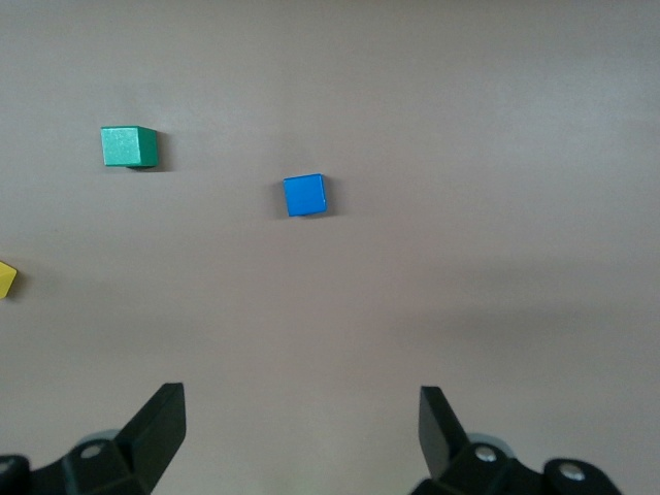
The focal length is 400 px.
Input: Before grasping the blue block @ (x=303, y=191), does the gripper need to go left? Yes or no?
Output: yes
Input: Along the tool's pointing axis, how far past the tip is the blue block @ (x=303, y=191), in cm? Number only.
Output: 36.5
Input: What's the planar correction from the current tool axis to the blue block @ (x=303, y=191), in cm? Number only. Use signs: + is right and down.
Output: [-2.3, -9.3]
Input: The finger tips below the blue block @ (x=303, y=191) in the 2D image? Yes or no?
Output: yes
